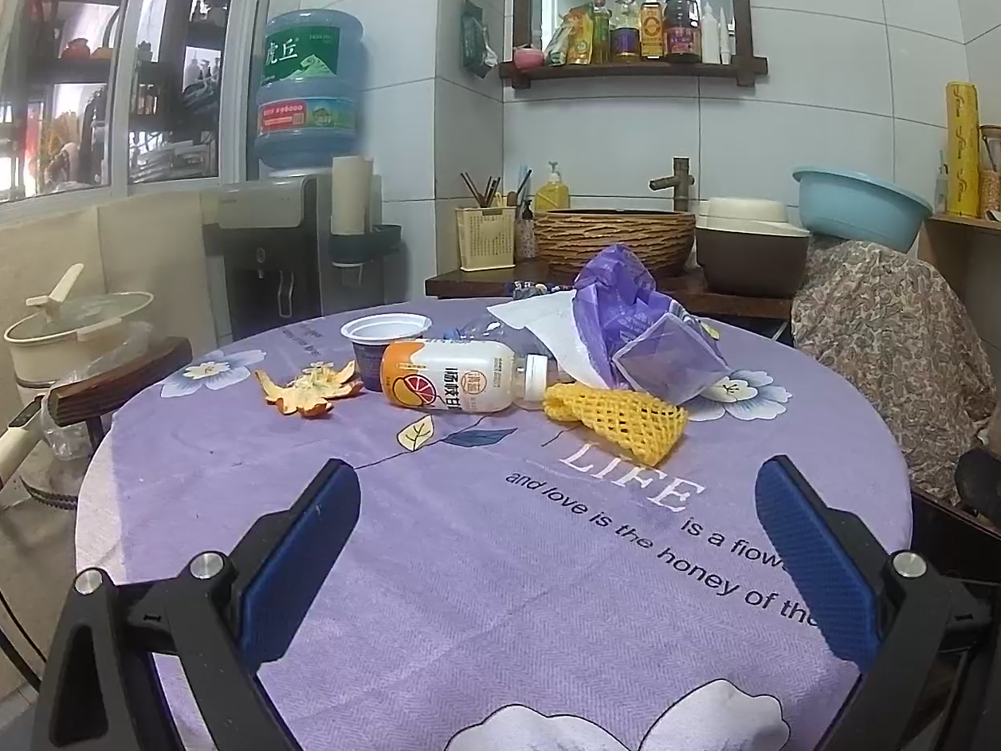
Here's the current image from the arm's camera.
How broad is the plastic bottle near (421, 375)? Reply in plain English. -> Just about 58 millimeters.
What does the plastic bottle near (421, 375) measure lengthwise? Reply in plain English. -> Around 140 millimeters long.
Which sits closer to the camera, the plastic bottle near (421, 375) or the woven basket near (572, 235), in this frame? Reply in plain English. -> That's the plastic bottle.
